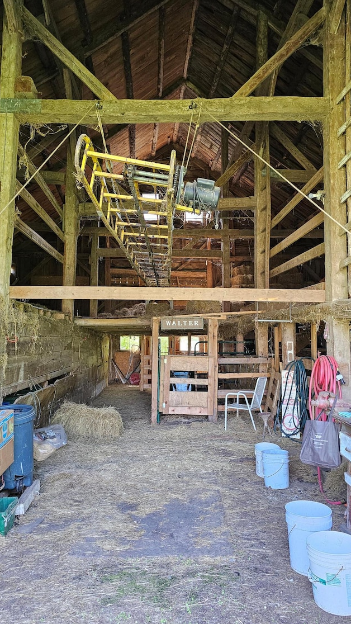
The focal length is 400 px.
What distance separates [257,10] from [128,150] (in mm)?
6669

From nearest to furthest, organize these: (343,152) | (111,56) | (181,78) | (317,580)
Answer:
1. (317,580)
2. (343,152)
3. (111,56)
4. (181,78)

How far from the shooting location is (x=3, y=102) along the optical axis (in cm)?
514

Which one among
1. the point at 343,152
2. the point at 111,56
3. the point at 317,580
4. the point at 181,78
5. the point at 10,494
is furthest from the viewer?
the point at 181,78

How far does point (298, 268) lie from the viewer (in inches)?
520

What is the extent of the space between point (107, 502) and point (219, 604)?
193 cm

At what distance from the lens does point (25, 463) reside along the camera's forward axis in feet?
13.8

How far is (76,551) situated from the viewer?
312 cm

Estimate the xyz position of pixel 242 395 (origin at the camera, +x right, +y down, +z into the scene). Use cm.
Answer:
(124, 153, 731)

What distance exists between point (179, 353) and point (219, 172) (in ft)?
25.4

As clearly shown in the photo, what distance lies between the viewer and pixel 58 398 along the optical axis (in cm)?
790

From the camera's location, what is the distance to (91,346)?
40.2ft

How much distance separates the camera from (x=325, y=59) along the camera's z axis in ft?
17.5

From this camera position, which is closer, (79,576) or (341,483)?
(79,576)

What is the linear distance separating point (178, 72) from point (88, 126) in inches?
263

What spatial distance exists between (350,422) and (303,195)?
8.95 ft

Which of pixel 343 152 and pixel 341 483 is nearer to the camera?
pixel 341 483

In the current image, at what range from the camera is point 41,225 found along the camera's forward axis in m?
10.2

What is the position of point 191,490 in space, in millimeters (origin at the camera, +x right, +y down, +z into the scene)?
(179, 1994, 4448)

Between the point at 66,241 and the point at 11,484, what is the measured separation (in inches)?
219

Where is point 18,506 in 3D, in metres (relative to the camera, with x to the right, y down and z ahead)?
(-1.48, 1.83, 3.73)

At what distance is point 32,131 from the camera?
538 centimetres

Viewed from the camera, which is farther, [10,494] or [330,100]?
[330,100]
